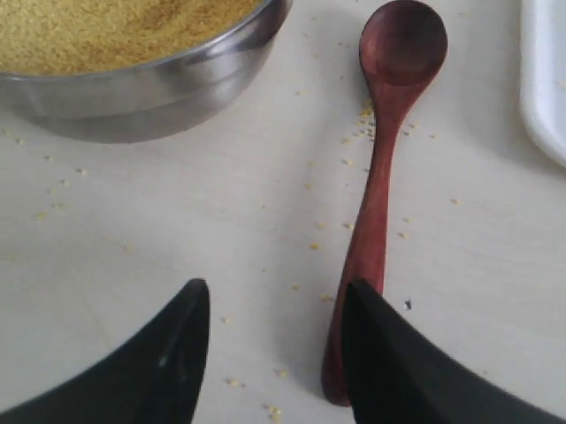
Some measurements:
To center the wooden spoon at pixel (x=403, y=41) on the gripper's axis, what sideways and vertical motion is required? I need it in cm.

6.1 cm right, 6.7 cm up.

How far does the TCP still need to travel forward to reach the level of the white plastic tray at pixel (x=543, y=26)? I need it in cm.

Roughly 13.8 cm.

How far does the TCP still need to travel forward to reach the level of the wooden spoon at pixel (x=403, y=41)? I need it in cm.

Roughly 12.3 cm.

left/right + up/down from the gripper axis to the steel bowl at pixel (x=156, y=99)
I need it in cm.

3.8 cm left, 5.2 cm up.

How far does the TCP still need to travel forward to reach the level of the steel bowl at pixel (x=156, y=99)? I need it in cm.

Roughly 3.6 cm.

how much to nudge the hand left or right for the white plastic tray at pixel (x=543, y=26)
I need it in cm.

13.6 cm right.

